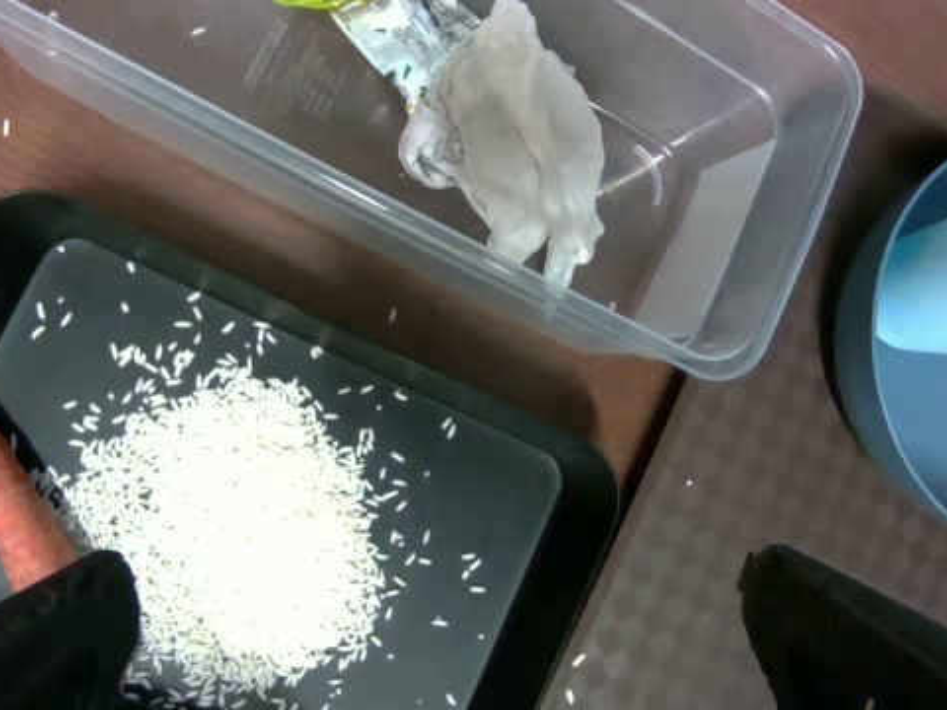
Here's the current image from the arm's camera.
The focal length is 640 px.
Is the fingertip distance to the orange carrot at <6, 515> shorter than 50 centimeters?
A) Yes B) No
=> A) Yes
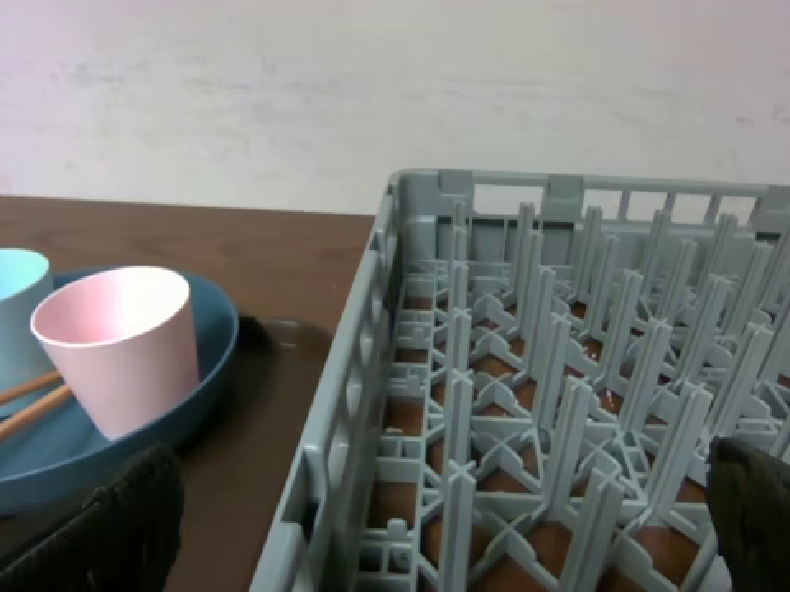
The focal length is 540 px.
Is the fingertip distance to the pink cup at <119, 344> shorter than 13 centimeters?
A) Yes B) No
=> B) No
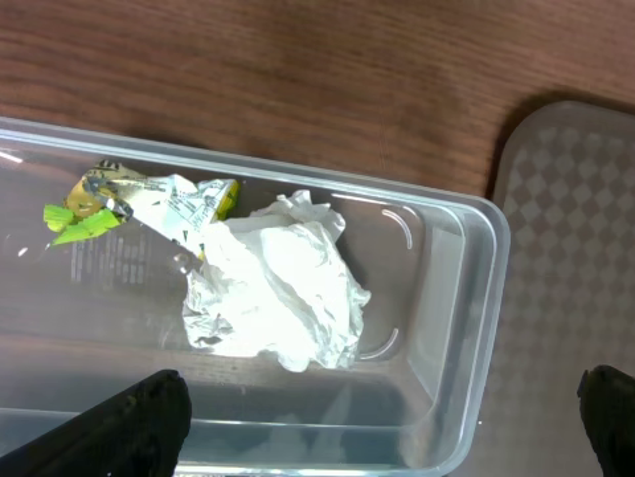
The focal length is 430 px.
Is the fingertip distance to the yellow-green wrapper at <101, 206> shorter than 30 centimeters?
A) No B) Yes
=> B) Yes
